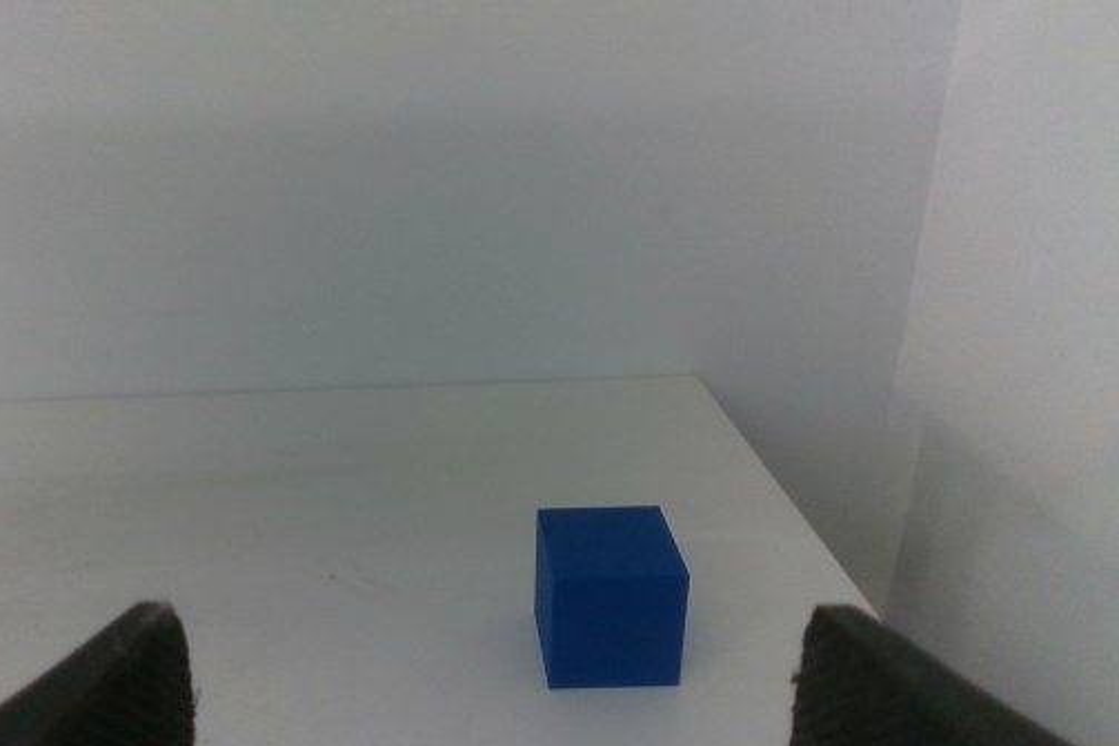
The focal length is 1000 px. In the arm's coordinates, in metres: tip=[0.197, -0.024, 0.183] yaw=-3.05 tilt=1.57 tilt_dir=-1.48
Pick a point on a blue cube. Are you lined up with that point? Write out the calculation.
Blue cube: at (610, 595)
Spot straight below the gripper: below the image
Gap right in the image ≈ 0.050 m
Gap up in the image ≈ 0.218 m
Image right, in the arm's axes = (cos(yaw), sin(yaw)) = (cos(-3.05), sin(-3.05)) = (-0.996, -0.091)
Image up, in the arm's axes = (-sin(yaw), cos(yaw)) = (0.091, -0.996)
Move = gap right * image right + gap up * image up = 0.050 * (-0.996, -0.091) + 0.218 * (0.091, -0.996) = (-0.030, -0.222) m
Target = tip + move = (0.197, -0.024) + (-0.030, -0.222) = (0.167, -0.246) m
Length of the move = sqrt((-0.030)^2 + (-0.222)^2) = 0.224 m
Lined up (within 0.02 m)? 0.224 >= 0.02, so no
